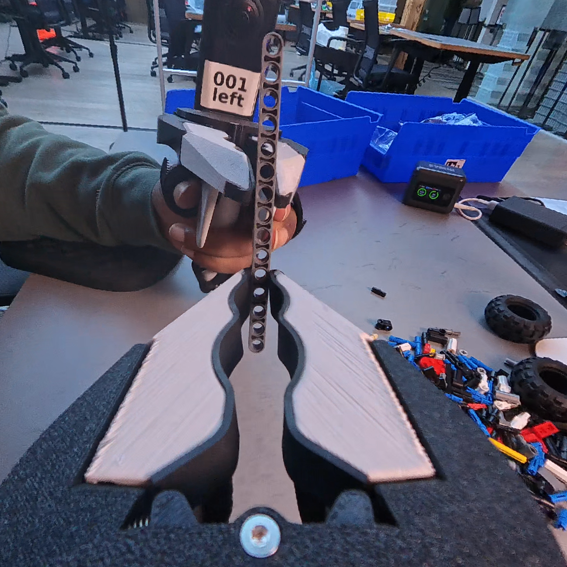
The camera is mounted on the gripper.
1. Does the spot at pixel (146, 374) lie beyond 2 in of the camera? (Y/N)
Y.
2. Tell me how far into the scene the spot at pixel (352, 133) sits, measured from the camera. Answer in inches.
23.1 in.
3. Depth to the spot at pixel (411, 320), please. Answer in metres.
0.363 m.
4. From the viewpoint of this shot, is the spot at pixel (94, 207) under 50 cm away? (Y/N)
Y.
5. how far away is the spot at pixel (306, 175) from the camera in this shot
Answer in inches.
23.1 in.
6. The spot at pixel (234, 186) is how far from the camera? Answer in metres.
0.145 m.
